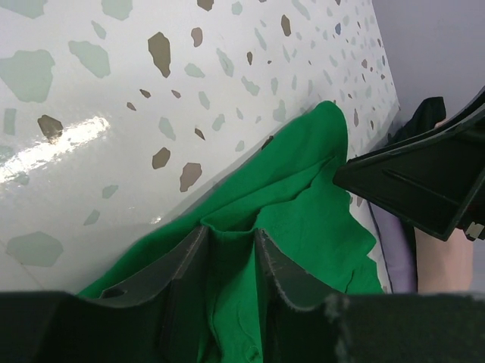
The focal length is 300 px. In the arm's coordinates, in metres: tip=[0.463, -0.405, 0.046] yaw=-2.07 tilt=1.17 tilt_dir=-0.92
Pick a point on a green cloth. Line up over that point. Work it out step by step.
Green cloth: pixel (282, 193)
Where the gripper would land: (194, 232)
Offset right in the picture ≈ 0.057 m
Offset up in the picture ≈ 0.027 m
Picture right, in the arm's axes = (cos(yaw), sin(yaw)) = (cos(-2.07), sin(-2.07)) = (-0.479, -0.878)
Picture up, in the arm's axes = (-sin(yaw), cos(yaw)) = (0.878, -0.479)
Move = offset right · picture right + offset up · picture up = 0.057 · (-0.479, -0.878) + 0.027 · (0.878, -0.479) = (-0.004, -0.063) m
Goal = tip + move = (0.463, -0.405) + (-0.004, -0.063) = (0.459, -0.468) m
Length of the move = √((-0.004)² + (-0.063)²) = 0.063 m
Lined up before moving (within 0.02 m)? 0.063 ≥ 0.02, so no
